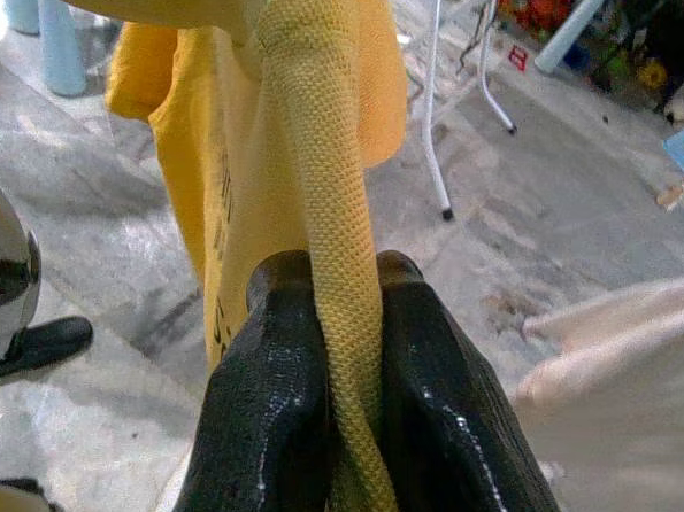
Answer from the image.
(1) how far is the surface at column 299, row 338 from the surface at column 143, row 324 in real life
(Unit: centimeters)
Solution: Approx. 84.7 cm.
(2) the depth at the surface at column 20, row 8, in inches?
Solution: Approx. 40.8 in.
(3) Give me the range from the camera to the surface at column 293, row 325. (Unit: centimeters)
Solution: Approx. 6.2 cm.
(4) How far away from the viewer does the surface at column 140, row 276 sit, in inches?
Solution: Approx. 34.2 in.
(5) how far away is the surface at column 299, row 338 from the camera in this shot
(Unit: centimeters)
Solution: Approx. 6.0 cm.
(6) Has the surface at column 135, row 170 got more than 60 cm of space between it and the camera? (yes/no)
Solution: Yes.
